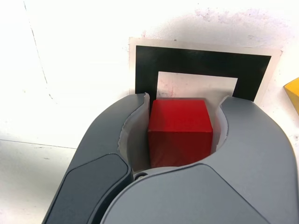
Question: So how far is the spot at pixel (112, 22) from the red cube @ (180, 133), in cm?
Answer: 9.1 cm

Question: distance from the spot at pixel (31, 163) to the spot at pixel (263, 102), in cm?
Answer: 25.2 cm

Question: Between the red cube @ (180, 133) and the spot at pixel (10, 18), what's closest to the camera?
Answer: the red cube @ (180, 133)

Question: Compute the depth difference, the spot at pixel (31, 163) minus the spot at pixel (187, 30). Measure in cm.
Answer: 8.8 cm

Question: If I'm looking through this camera, how far away is the spot at pixel (265, 206), in cm?
Answer: 5.0 cm

Question: Q: distance between the spot at pixel (10, 18) and the spot at pixel (187, 30), in cm?
Answer: 12.9 cm

Question: How far away does the spot at pixel (263, 102) sit from the point where this was shot, in cm?
Answer: 14.8 cm

Question: What's the distance to the spot at pixel (86, 53) from the camera position, in cm?
Answer: 14.1 cm

